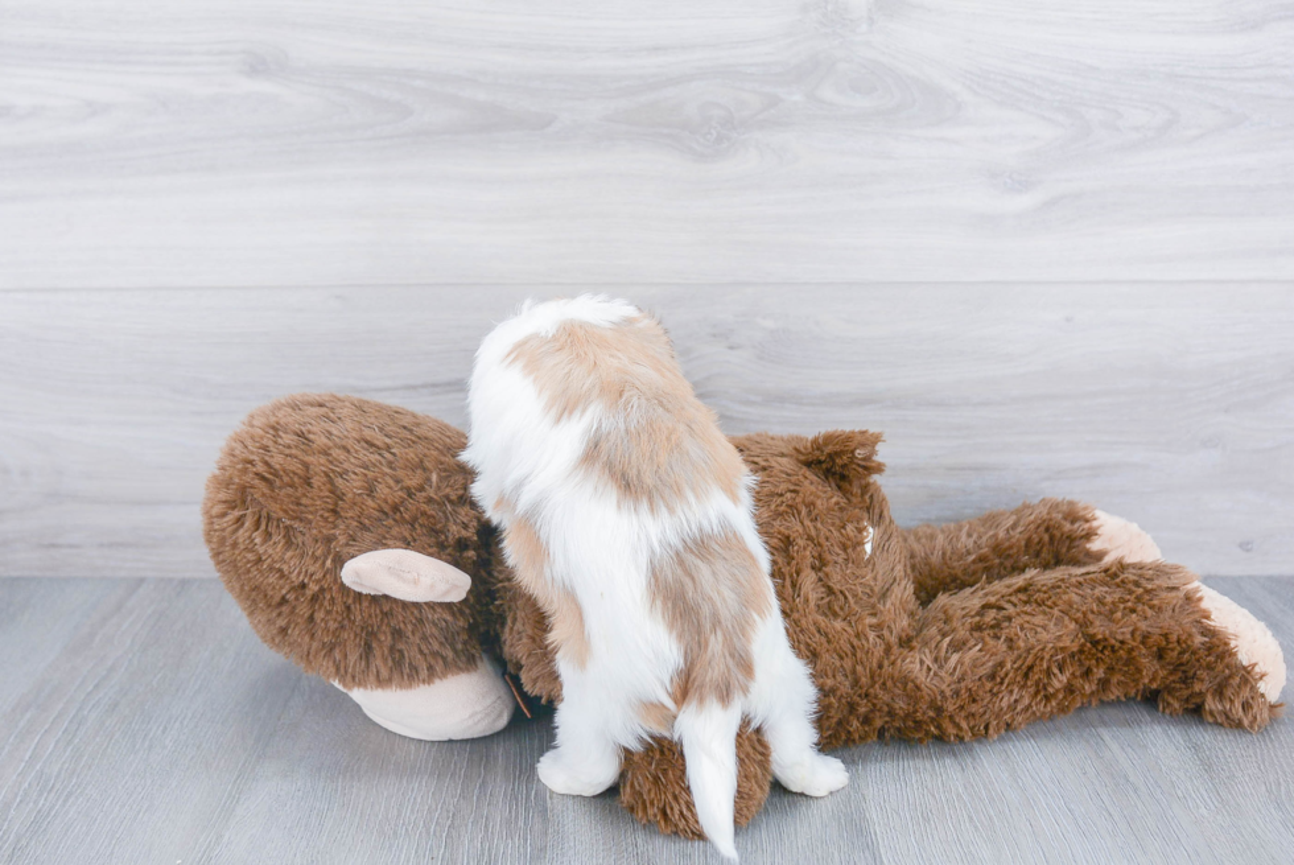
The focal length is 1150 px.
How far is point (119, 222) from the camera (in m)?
0.764
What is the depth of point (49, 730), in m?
0.689
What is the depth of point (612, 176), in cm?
73.6
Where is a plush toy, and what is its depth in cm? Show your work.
Location: (844, 585)
Edge pixels: (210, 546), (1280, 657)
Span in the image = √((1280 - 210)² + (657 - 546)²) = 1076 px
Physical span ≈ 60.0 cm
Distance = focal length · physical span / span in the image = 1150 · 60.0 / 1076 = 64.1 cm
